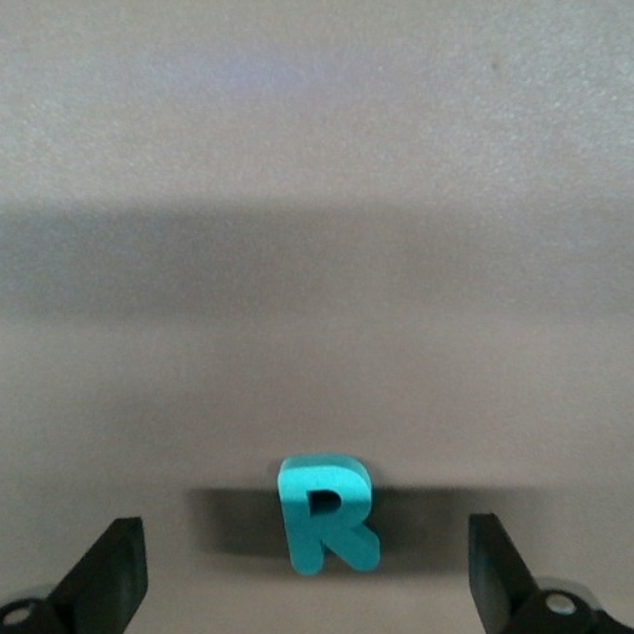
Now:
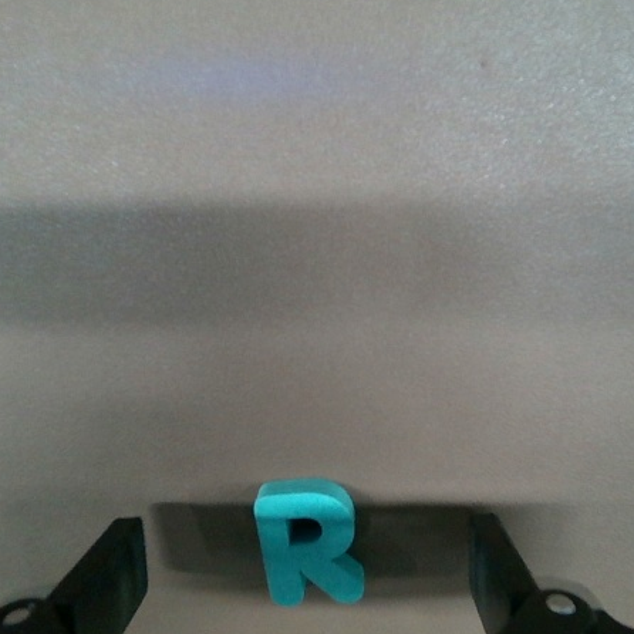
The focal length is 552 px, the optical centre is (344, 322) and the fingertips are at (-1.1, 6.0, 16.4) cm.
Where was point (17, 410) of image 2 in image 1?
[27, 400]
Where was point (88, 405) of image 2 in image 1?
[96, 396]
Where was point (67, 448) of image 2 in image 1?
[80, 436]
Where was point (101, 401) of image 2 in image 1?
[109, 392]
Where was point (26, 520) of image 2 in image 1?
[39, 507]
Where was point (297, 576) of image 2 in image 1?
[317, 544]
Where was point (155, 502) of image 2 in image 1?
[169, 486]
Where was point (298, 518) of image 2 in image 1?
[319, 490]
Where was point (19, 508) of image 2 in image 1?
[32, 495]
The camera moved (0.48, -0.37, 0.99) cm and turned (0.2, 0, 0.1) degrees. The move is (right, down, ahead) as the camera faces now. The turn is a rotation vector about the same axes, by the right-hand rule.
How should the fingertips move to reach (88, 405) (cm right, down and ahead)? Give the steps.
Same point in image 1: (96, 396)
Lens distortion: small
With the camera's turn undone = (96, 396) rotated by (-0.2, 0, -0.1) degrees = (96, 398)
Disparity in x = 96 - 88 = 8 px, too small to triangulate
Estimated depth ≈ 14.5 cm
Right of the camera = (x - centre x) × depth / focal length = (88 - 344) × 14.5 / 552 = -6.7 cm
Down from the camera = (y - centre y) × depth / focal length = (405 - 322) × 14.5 / 552 = 2.2 cm
Offset = (right, down, depth) - fingertips = (-6.7, 2.2, 14.5) - (-1.1, 6.0, 16.4) = (-5.6, -3.8, -1.9) cm
Between the fingers? no
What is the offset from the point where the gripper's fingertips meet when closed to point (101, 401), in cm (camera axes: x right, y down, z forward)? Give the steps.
Same point in image 1: (109, 392)
Lens distortion: small
With the camera's turn undone = (109, 392) rotated by (-0.2, 0, -0.1) degrees = (109, 394)
Disparity in x = 109 - 101 = 8 px, too small to triangulate
Estimated depth ≈ 14.5 cm
Right of the camera = (x - centre x) × depth / focal length = (101 - 344) × 14.5 / 552 = -6.4 cm
Down from the camera = (y - centre y) × depth / focal length = (401 - 322) × 14.5 / 552 = 2.1 cm
Offset = (right, down, depth) - fingertips = (-6.4, 2.1, 14.5) - (-1.1, 6.0, 16.4) = (-5.3, -3.9, -1.9) cm
Between the fingers? no
